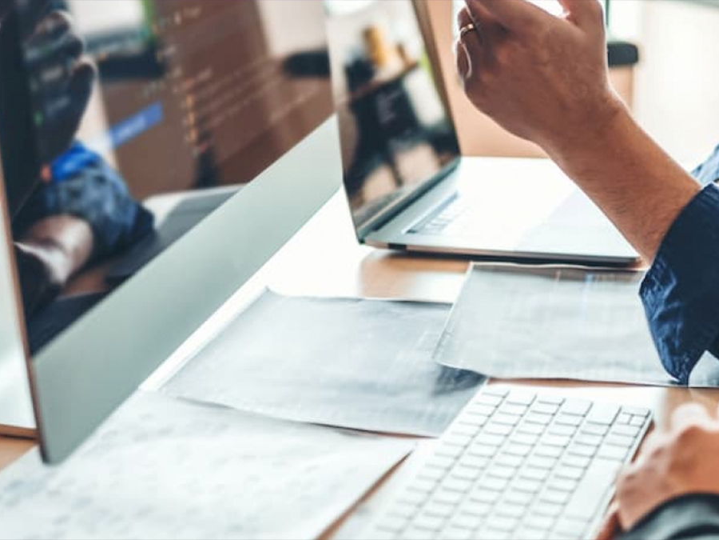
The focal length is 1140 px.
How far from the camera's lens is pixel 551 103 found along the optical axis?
3.10 feet

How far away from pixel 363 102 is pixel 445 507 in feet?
2.08

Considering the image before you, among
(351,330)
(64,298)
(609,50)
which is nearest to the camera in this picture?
(64,298)

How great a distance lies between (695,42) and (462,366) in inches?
105

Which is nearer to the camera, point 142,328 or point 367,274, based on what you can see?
point 142,328

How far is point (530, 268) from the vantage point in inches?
44.1

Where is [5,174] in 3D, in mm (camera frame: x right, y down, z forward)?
(-183, -49, 598)

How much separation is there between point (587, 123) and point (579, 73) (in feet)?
0.14

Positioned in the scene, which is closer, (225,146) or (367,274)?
(225,146)

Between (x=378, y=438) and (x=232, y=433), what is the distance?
0.11 metres

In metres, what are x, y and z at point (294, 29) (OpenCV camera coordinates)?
(-0.06, -0.21, 0.99)

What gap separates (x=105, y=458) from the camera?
806 millimetres

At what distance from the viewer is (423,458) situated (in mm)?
772

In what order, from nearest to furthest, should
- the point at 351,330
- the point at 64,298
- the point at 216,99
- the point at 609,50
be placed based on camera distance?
the point at 64,298
the point at 216,99
the point at 351,330
the point at 609,50

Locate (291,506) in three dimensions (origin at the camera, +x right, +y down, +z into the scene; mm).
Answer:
(-43, 150, 726)

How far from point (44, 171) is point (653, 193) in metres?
0.50

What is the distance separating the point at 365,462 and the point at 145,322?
0.18 meters

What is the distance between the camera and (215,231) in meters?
0.83

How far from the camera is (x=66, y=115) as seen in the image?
25.7 inches

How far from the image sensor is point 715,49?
327 cm

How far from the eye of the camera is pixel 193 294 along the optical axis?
80cm

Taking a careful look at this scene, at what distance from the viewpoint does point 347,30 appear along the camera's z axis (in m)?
1.24

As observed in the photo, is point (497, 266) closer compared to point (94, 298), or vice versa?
point (94, 298)
